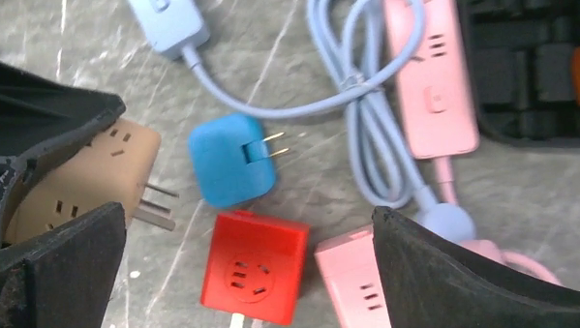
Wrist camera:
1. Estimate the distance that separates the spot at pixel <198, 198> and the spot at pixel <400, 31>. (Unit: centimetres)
19.2 cm
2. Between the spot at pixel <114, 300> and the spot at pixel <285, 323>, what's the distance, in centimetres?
15.5 cm
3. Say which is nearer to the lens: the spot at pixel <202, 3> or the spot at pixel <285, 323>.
the spot at pixel <285, 323>
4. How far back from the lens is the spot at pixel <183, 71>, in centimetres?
33.5 cm
